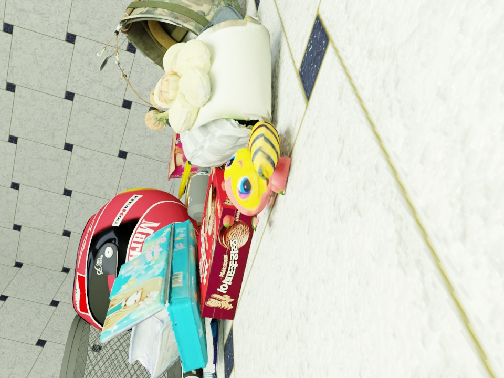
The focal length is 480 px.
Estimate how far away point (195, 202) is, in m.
0.94
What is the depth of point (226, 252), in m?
0.55
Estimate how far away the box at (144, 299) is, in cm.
62.8
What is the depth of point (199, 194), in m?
0.81
